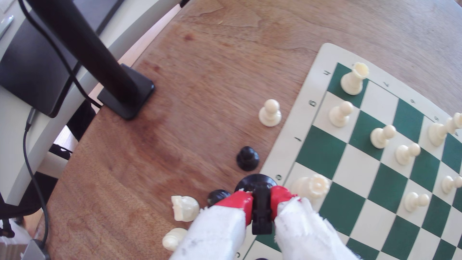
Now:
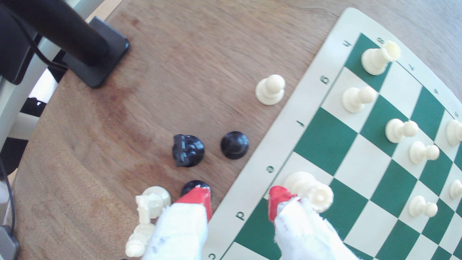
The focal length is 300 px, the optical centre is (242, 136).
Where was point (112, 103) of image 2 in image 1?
[145, 131]
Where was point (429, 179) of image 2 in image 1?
[420, 177]
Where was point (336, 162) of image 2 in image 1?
[332, 168]
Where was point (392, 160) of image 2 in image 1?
[381, 163]
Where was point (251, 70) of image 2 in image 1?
[253, 101]
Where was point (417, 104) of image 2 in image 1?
[396, 114]
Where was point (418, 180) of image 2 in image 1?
[408, 179]
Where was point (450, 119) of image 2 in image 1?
[430, 123]
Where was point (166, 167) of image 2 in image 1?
[194, 180]
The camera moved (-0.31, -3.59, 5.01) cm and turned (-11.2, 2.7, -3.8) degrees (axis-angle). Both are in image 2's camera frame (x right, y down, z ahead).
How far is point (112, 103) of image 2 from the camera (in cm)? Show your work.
Same point in image 1: (145, 131)
Lens distortion: too large to triangulate
Estimated depth ~ 19.9 cm
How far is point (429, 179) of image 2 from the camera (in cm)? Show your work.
Same point in image 1: (420, 177)
Lens distortion: too large to triangulate
Estimated depth ~ 20.6 cm
